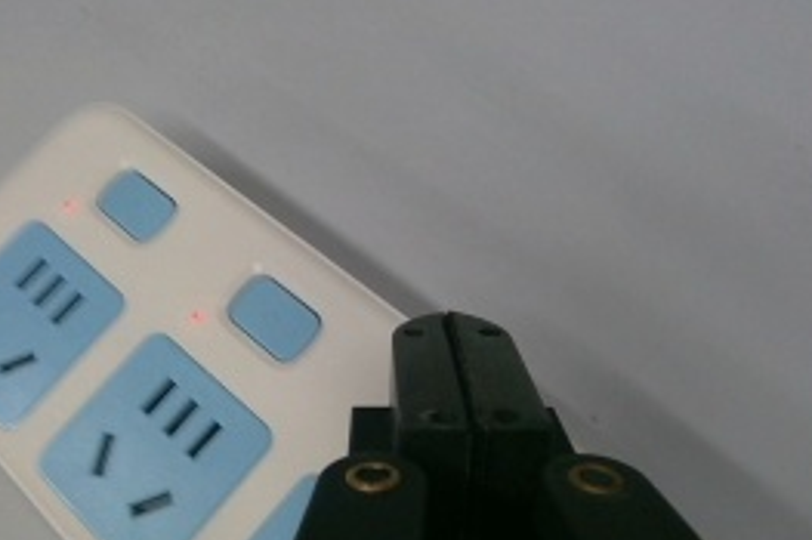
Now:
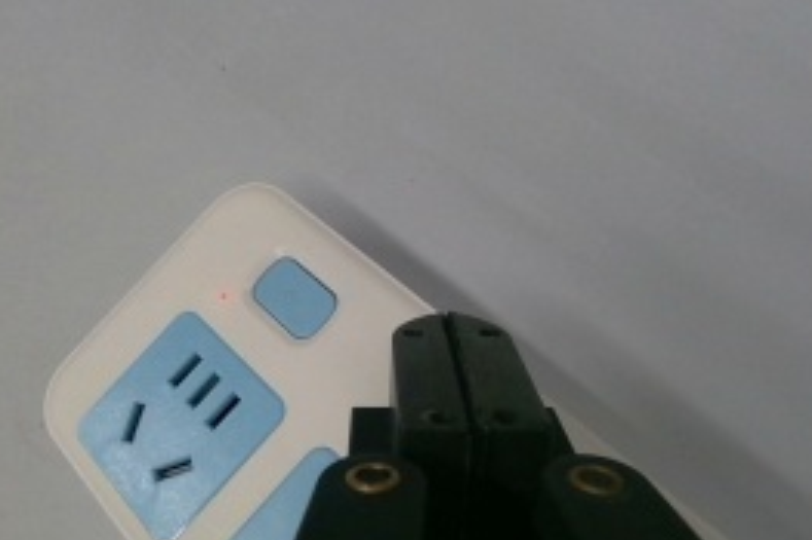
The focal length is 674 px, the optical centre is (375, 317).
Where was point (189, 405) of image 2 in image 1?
[35, 304]
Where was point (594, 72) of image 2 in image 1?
[430, 20]
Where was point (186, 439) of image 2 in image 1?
[31, 334]
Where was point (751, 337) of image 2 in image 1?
[550, 246]
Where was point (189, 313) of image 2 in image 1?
[38, 221]
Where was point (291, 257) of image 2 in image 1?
[137, 169]
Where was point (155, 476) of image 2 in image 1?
[0, 369]
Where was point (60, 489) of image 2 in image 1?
out of view
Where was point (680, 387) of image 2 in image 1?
[491, 289]
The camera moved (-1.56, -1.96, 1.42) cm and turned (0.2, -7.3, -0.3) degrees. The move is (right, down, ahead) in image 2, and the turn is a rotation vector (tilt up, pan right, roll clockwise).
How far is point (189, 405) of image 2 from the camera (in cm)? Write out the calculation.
In image 1: (35, 304)
Lens distortion: small
Without the rotation = (35, 304) rotated by (-0.2, 7.3, 0.3) degrees = (137, 306)
Parallax in y = 306 - 405 = -99 px
Pixels from centre = 306 - 317 = -11 px
Depth = (focal length · move down - pixels from centre · move ahead) / parallax = (674 · (-1.96) - (-11) · 1.42) / (-99) = (-1321.04 - (-15.62)) / (-99) = -1305.42 / (-99) = 13.2 cm
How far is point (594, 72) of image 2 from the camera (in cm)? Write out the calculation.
In image 1: (430, 20)
Lens distortion: small
Without the rotation = (430, 20) rotated by (-0.2, 7.3, 0.3) degrees = (519, 18)
Parallax in x = 519 - 594 = -75 px
Pixels from centre = 519 - 375 = 144 px
Depth = (focal length · move right - pixels from centre · move ahead) / parallax = (674 · (-1.56) - 144 · 1.42) / (-75) = (-1051.44 - 204.48) / (-75) = -1255.92 / (-75) = 16.7 cm
